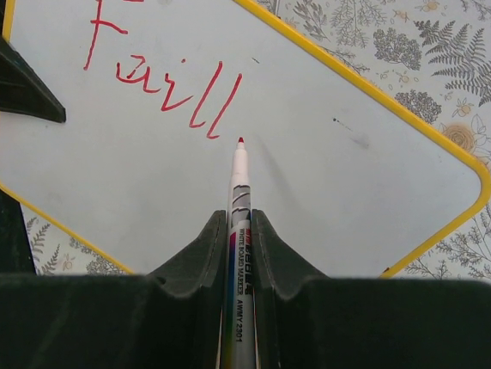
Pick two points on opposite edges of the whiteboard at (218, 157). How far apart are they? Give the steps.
Physical size ~ 34.1 cm
Edges: (6, 11), (381, 271)
Apparent size = sqrt((381 - 6)**2 + (271 - 11)**2) = 456 px
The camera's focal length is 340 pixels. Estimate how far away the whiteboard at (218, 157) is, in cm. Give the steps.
Depth = focal length * physical size / apparent size = 340 * 34.1 / 456 = 25.4 cm
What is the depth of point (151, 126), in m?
0.26
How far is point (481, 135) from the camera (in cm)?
40.4
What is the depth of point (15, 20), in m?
0.25
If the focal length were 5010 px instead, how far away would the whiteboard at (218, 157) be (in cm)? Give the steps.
Depth = focal length * physical size / apparent size = 5010 * 34.1 / 456 = 374.7 cm
